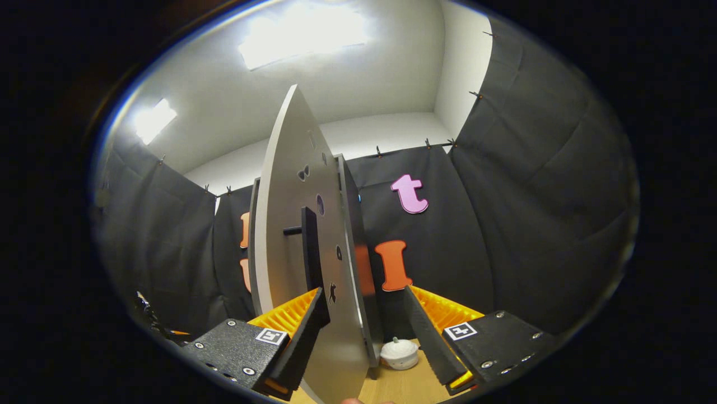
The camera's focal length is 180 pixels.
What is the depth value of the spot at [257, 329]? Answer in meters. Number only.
0.053
